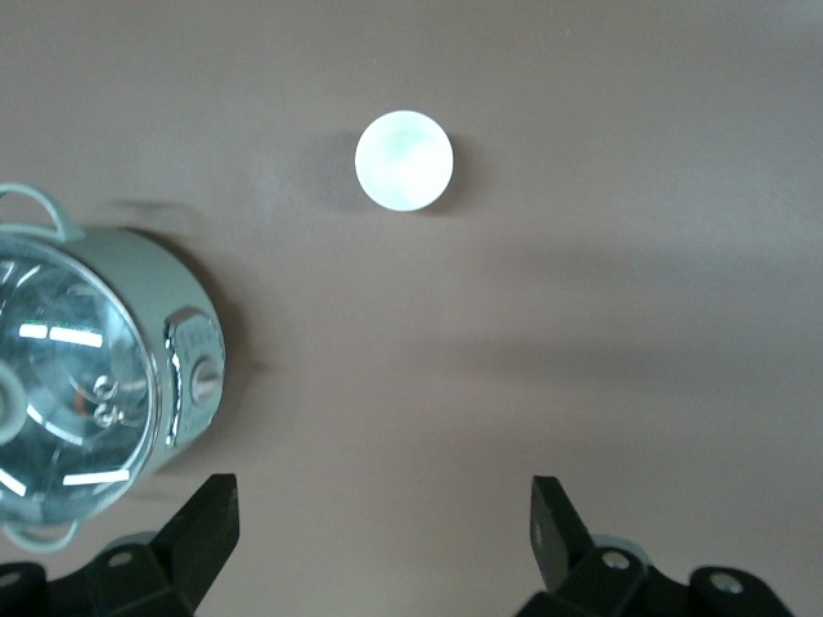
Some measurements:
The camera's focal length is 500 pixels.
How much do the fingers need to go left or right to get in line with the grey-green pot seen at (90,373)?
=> I'd say 29.7 centimetres left.
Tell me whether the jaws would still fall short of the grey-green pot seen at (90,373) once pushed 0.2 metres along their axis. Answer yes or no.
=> Yes
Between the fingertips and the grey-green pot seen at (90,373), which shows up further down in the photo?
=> The fingertips are further down in the photo.
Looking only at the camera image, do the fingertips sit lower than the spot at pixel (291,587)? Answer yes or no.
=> No.
